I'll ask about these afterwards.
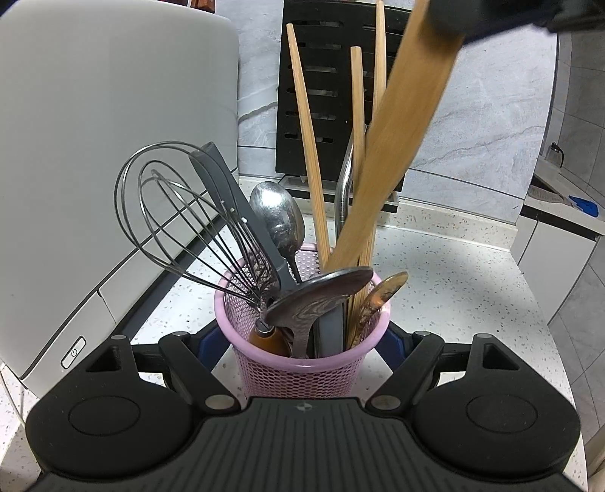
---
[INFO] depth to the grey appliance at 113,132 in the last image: 163 mm
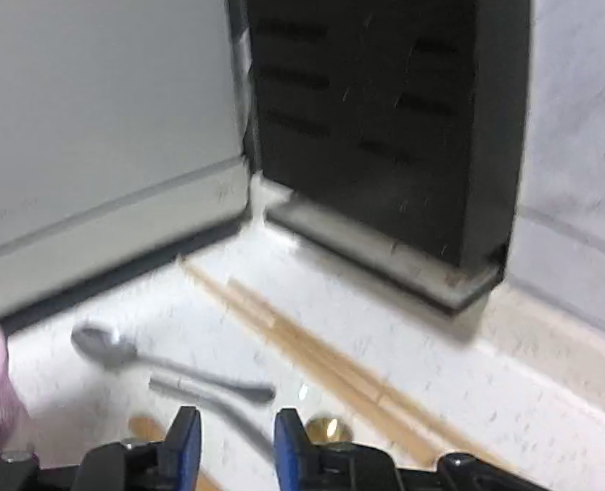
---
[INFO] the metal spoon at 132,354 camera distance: 326 mm
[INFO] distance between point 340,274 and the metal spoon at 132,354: 160 mm
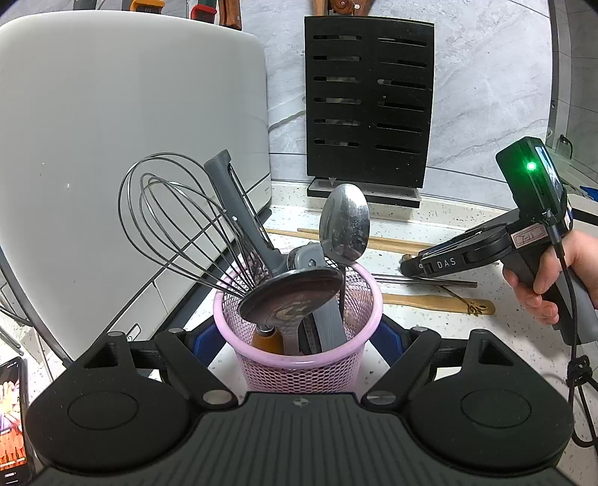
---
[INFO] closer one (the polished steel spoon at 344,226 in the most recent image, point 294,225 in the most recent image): The polished steel spoon at 344,226 in the most recent image
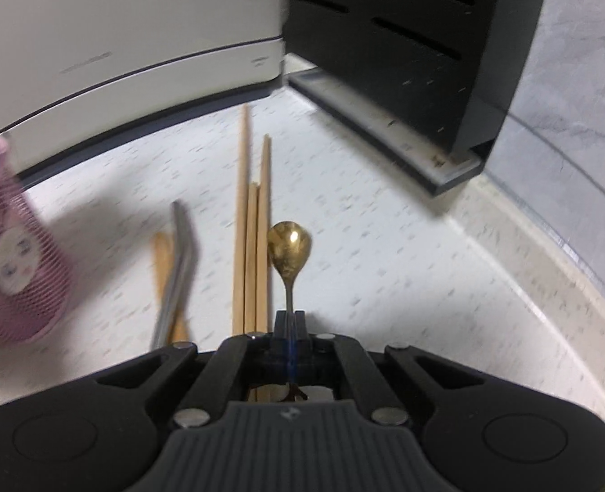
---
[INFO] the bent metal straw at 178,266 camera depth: 196 mm
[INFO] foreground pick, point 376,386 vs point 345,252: Point 376,386
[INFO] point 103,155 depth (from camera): 264 mm
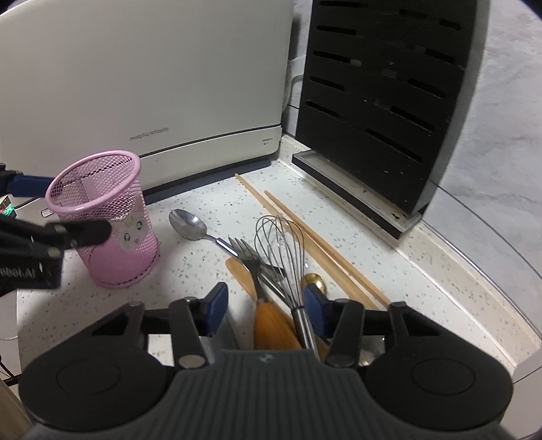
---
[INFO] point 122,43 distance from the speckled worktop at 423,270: 388 mm
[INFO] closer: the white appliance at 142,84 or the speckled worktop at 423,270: The white appliance
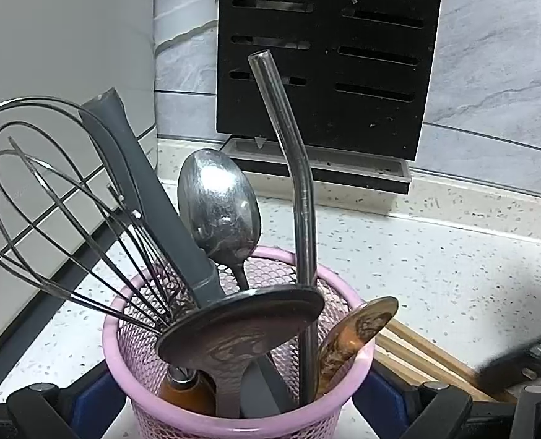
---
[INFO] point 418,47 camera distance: 310 mm
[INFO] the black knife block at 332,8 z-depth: 313 mm
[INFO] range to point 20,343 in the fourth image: 150 mm
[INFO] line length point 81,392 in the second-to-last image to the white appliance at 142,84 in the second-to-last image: 260 mm
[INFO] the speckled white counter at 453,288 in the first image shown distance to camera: 287 mm
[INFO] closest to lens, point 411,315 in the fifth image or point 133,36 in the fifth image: Point 411,315 in the fifth image
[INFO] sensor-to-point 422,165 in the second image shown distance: 262 mm
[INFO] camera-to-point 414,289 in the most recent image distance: 317 mm
